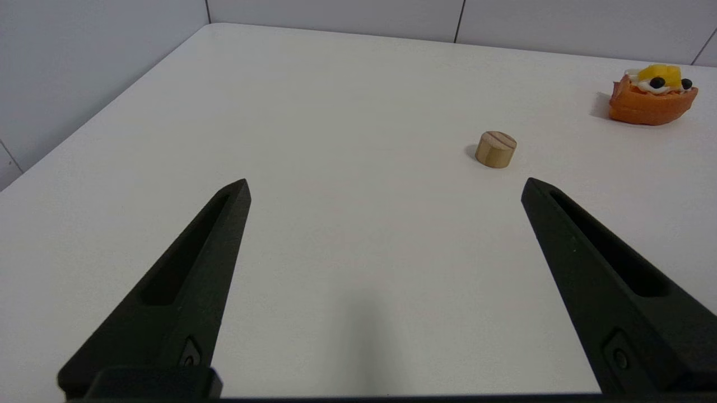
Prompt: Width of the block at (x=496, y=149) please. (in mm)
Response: About 32 mm.

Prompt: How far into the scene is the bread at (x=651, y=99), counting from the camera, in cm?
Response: About 39 cm.

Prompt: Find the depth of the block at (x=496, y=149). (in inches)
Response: About 12 in.

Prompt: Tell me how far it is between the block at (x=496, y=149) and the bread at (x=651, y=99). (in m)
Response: About 0.22 m.

